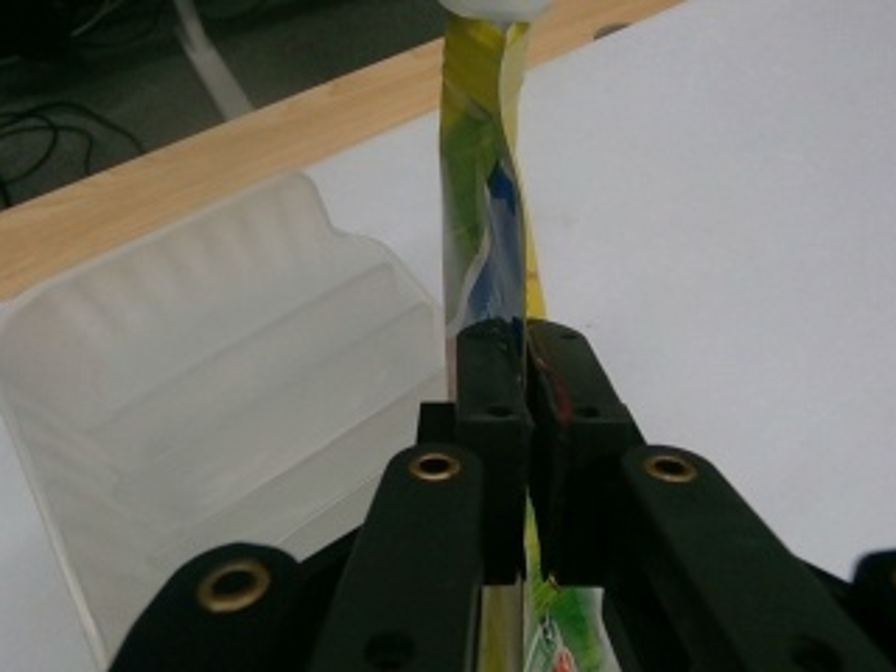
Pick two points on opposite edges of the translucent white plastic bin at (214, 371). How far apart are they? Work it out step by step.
Real size ≈ 15.6 cm
Opposite edges: (34, 495), (427, 298)
Size in the image = √((427 − 34)² + (495 − 298)²) = 440 px
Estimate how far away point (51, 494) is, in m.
0.167
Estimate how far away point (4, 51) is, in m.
1.425
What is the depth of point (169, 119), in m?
1.372
